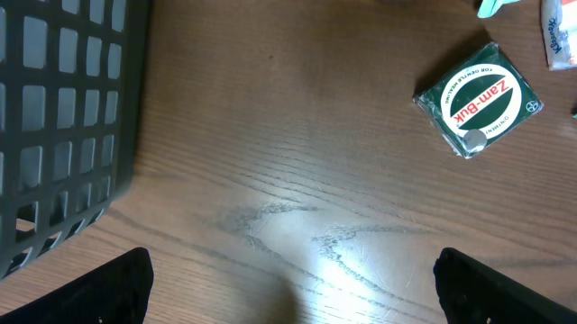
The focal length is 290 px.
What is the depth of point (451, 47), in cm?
23.4
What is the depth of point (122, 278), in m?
0.080
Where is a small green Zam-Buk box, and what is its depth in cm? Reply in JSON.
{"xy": [481, 100], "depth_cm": 21.5}
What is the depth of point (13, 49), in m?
0.146
